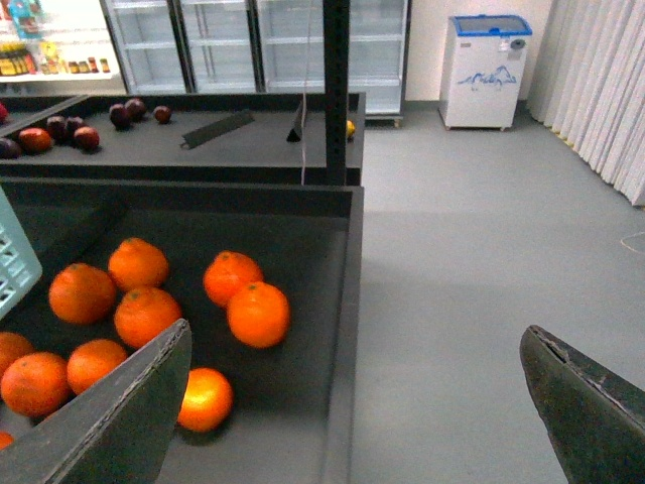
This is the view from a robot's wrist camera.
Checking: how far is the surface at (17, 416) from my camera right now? about 51.4cm
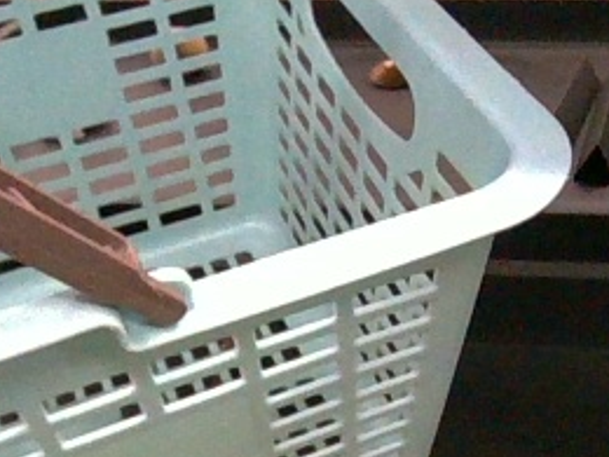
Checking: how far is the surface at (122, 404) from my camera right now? about 26.0cm
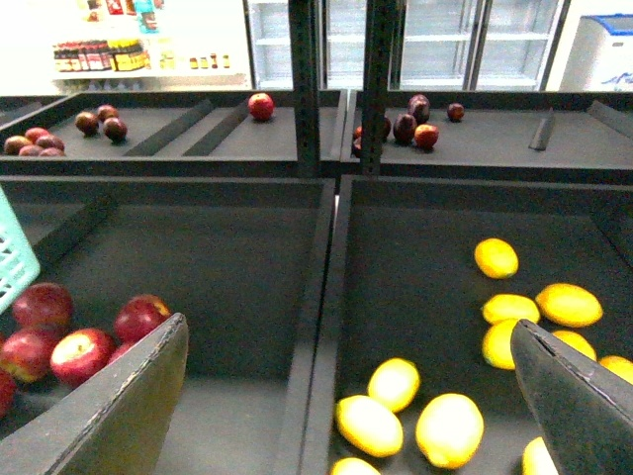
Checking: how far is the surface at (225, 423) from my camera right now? about 49.6cm
